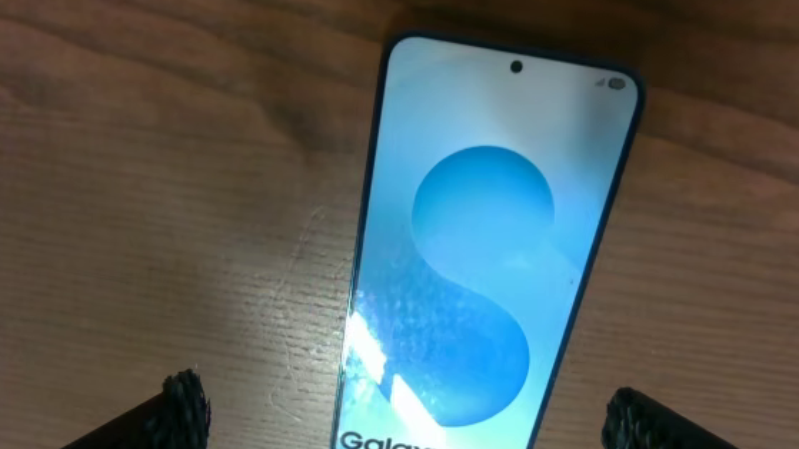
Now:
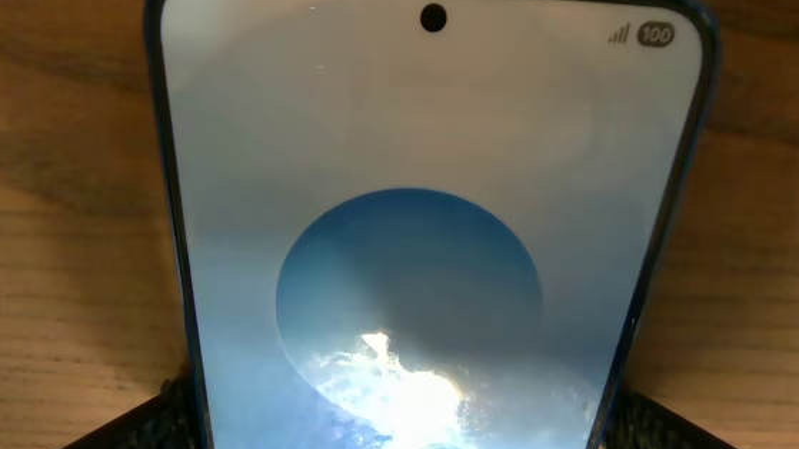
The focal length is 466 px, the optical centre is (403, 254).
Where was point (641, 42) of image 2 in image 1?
[609, 86]
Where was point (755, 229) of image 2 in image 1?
[668, 192]
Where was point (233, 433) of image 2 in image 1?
[370, 284]
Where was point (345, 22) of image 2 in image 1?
[474, 65]
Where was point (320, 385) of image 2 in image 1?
[427, 256]
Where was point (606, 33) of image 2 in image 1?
[594, 81]
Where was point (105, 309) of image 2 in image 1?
[306, 205]
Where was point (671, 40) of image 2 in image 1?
[623, 87]
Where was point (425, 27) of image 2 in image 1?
[512, 71]
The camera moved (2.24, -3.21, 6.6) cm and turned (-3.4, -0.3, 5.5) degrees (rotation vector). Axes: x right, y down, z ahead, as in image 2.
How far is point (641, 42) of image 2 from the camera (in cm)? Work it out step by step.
In image 1: (609, 86)
Lens distortion: small
With the camera's turn undone = (609, 86) rotated by (3.4, 0.3, -5.5) degrees = (598, 34)
Shift in x = 598 - 641 = -43 px
Pixels from centre = 598 - 403 = 195 px
Depth = (focal length * move right - pixels from centre * move ahead) / shift = (466 * 2.24 - 195 * 6.6) / (-43) = (1043.84 - 1287) / (-43) = -243.16 / (-43) = 5.7 cm
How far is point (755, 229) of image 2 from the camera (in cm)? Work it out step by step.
In image 1: (668, 192)
Lens distortion: small
With the camera's turn undone = (668, 192) rotated by (3.4, 0.3, -5.5) degrees = (666, 138)
Shift in y = 138 - 229 = -91 px
Pixels from centre = 138 - 254 = -116 px
Depth = (focal length * move down - pixels from centre * move ahead) / shift = (466 * (-3.21) - (-116) * 6.6) / (-91) = (-1495.86 - (-765.6)) / (-91) = -730.26 / (-91) = 8.0 cm
